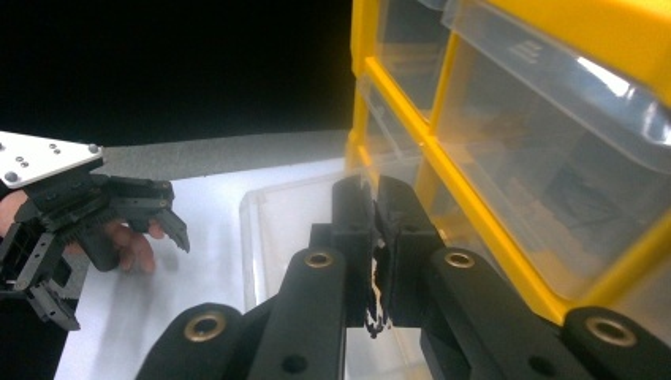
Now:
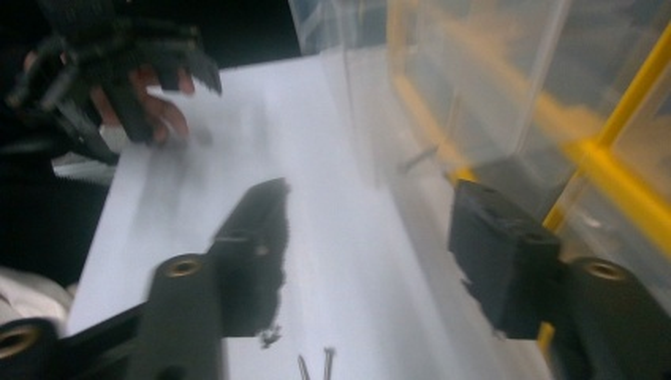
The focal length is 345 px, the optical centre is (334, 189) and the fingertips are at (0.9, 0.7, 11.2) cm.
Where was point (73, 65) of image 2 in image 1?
[49, 232]
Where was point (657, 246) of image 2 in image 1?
out of view
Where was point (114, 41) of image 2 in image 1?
[90, 206]
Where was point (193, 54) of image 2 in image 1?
[164, 213]
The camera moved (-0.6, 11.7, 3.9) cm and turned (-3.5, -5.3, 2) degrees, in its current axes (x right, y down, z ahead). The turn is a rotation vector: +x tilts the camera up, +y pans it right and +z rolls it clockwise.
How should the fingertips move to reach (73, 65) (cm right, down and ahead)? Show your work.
In image 1: (49, 232)
Lens distortion: small
Corrected for the turn = (49, 232) rotated by (3.5, 5.3, -2) degrees = (102, 217)
Disparity in y = 217 − 65 = 152 px
Pixels from centre = 217 − 189 = 28 px
Depth = (focal length × move down − pixels from centre × move ahead) ÷ disparity = (345 × 11.7 − 28 × 3.9) ÷ 152 = (4036.5 − 109.2) ÷ 152 = 3927.3 ÷ 152 = 25.8 cm
Right of the camera ≈ -19.7 cm
Down from the camera ≈ -9.4 cm
Offset = (right, down, depth) − fingertips = (-19.7, -9.4, 25.8) − (0.9, 0.7, 11.2) = (-20.6, -10.1, 14.6) cm
Between the fingers? no
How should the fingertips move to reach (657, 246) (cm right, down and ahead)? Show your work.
In image 1: out of view, so can't triangulate
Depth ≈ 13.0 cm
Right of the camera = (x − centre x) × depth ÷ focal length = (657 − 334) × 13.0 ÷ 345 = 12.2 cm
Down from the camera = (y − centre y) × depth ÷ focal length = (246 − 189) × 13.0 ÷ 345 = 2.1 cm
Offset = (right, down, depth) − fingertips = (12.2, 2.1, 13.0) − (0.9, 0.7, 11.2) = (11.3, 1.4, 1.8) cm
Between the fingers? no
